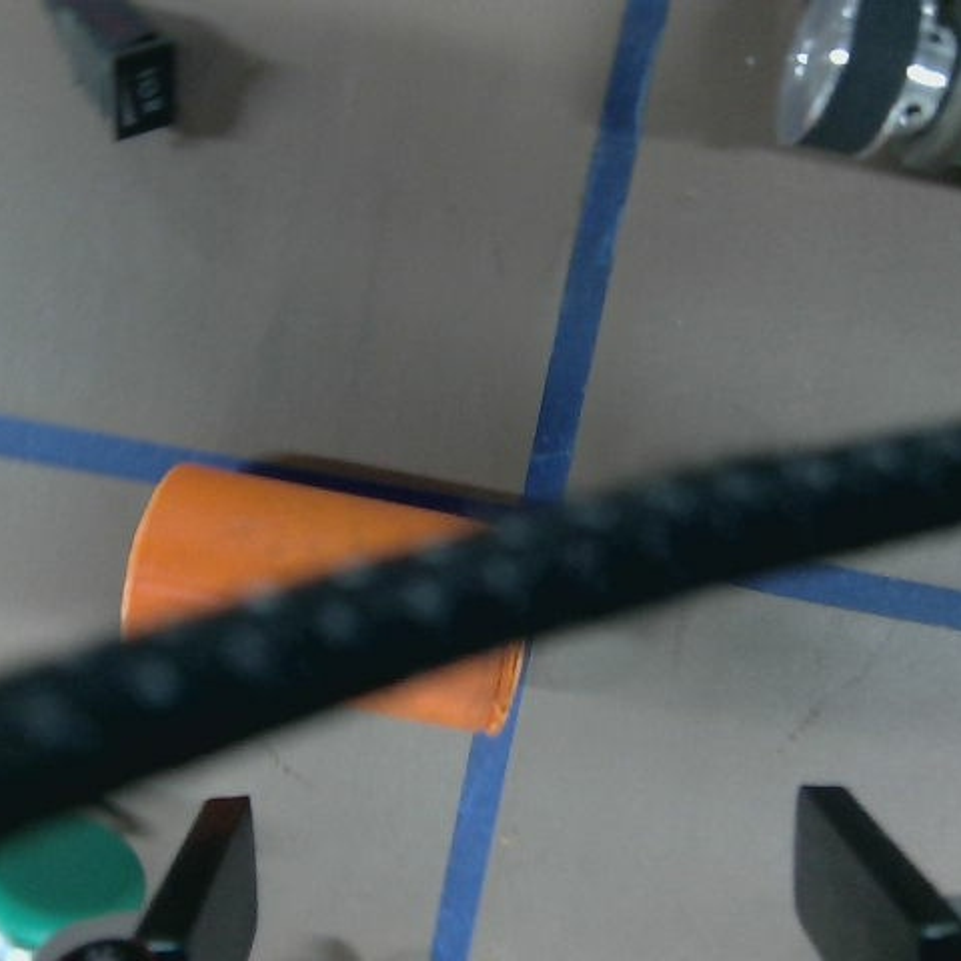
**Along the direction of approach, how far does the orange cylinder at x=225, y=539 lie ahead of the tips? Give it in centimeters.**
Roughly 3.6 centimeters

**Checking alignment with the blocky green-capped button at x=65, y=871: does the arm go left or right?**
Left

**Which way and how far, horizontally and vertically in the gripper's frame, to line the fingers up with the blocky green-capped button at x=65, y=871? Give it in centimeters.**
Left by 9.9 centimeters and down by 3.5 centimeters

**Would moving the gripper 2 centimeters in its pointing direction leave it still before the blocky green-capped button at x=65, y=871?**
Yes

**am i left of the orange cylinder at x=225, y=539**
No

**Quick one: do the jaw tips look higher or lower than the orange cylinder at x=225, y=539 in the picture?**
Lower

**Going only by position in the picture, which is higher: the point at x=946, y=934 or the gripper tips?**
The gripper tips

